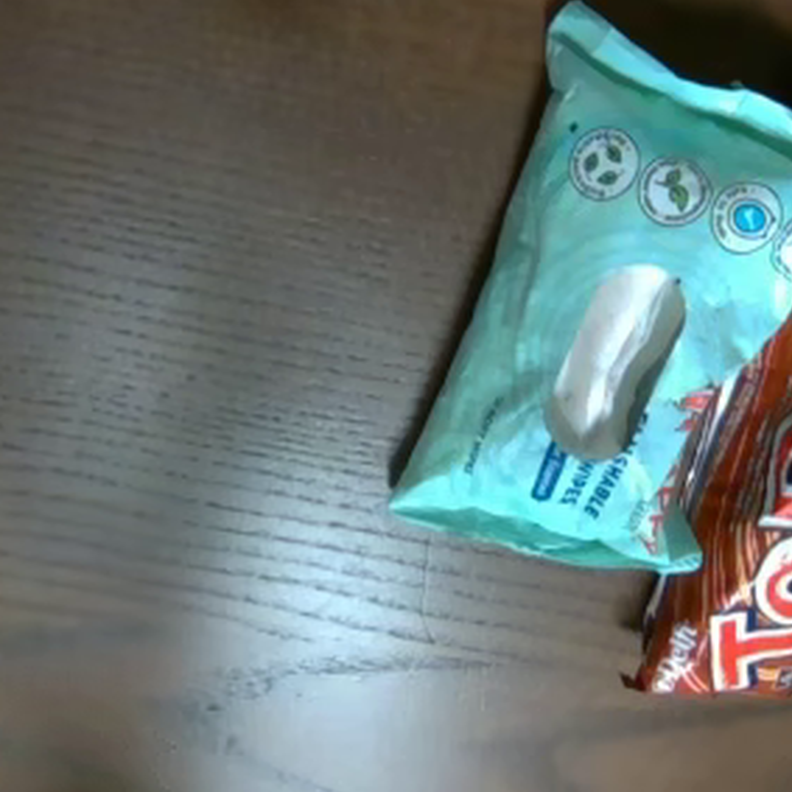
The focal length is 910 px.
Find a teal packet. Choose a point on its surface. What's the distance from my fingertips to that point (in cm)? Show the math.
Where the fingertips would meet: at (358, 777), depth ≈ 9.5 cm
Teal packet: at (701, 202), depth ≈ 17.9 cm
Forward = object depth - fingertip depth = 17.9 - 9.5 = 8.4 cm
Right of the fingertips ≈ 6.7 cm
Down from the fingertips ≈ -8.4 cm
Total distance = sqrt(forward^2 + right^2 + down^2) = sqrt(8.4^2 + 6.7^2 + (-8.4)^2) = 13.6 cm
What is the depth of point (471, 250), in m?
0.220
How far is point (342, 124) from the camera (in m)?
0.205
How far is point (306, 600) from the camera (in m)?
0.268
